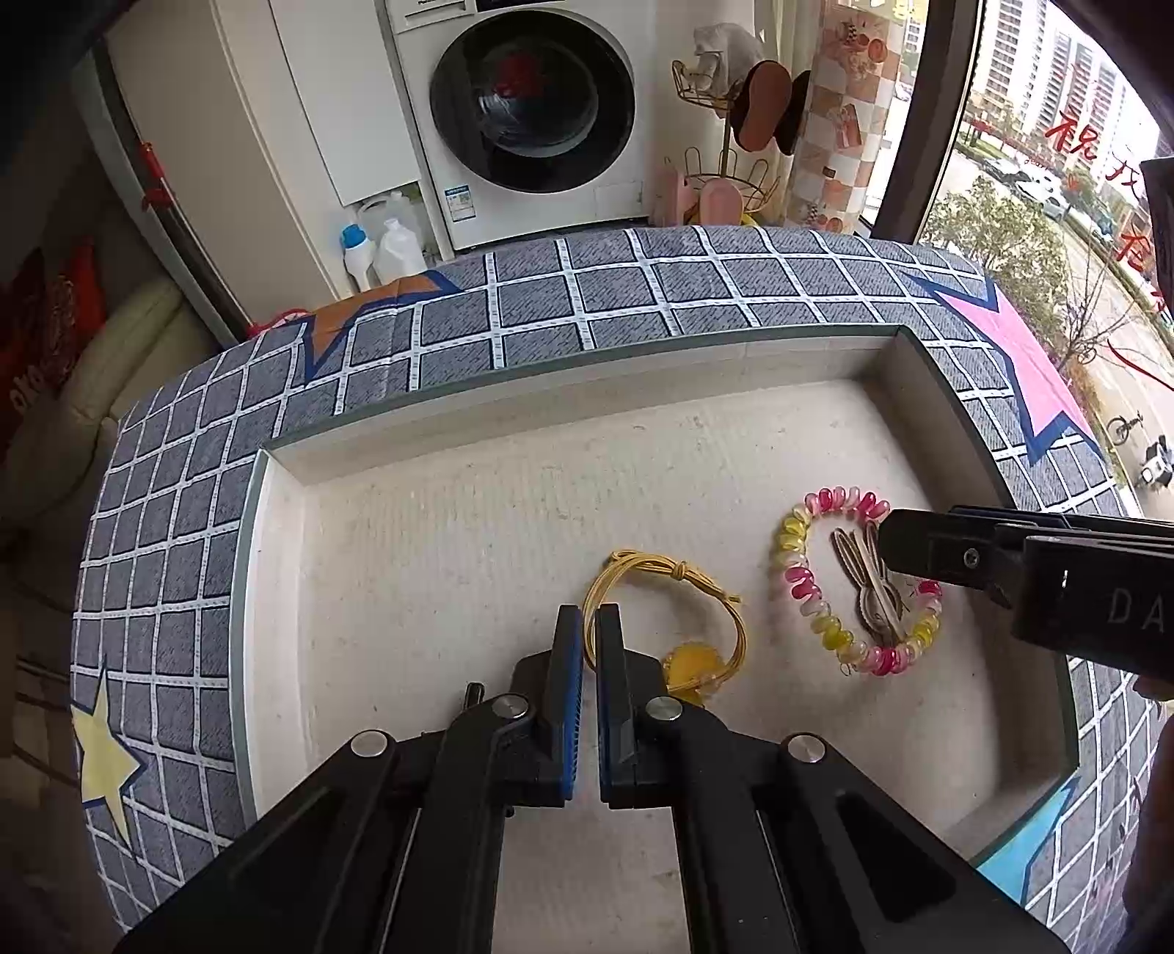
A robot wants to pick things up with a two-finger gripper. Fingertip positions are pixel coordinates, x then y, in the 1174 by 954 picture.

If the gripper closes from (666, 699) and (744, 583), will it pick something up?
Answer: Yes

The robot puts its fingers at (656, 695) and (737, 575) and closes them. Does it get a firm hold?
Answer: Yes

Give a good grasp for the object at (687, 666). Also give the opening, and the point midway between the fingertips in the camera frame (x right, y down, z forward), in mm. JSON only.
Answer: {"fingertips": [[624, 671], [717, 553]], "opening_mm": 50, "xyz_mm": [26, 35, 142]}

